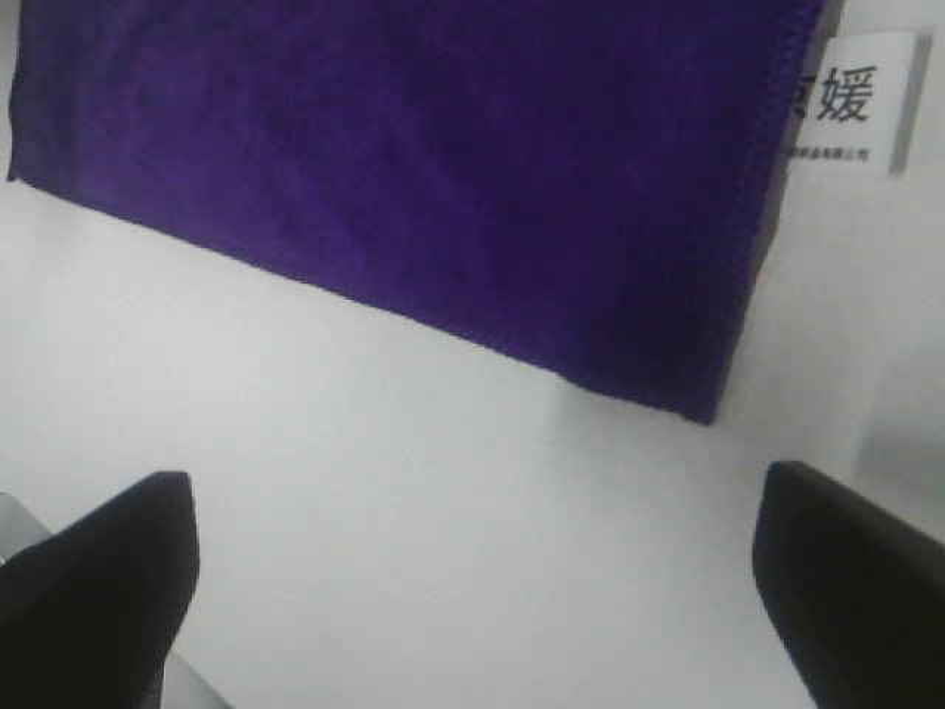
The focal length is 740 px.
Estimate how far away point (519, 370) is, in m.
0.172
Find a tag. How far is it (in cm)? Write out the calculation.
Location: (848, 110)
Edges: (839, 171), (863, 34)
Span in the image = sqrt((863 - 839)^2 + (171 - 34)^2) = 139 px
Real span: about 2.3 cm
Distance from the camera = focal length * real span / span in the image = 740 * 2.3 / 139 = 12.2 cm
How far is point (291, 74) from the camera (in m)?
0.213
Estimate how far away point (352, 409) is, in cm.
20.3
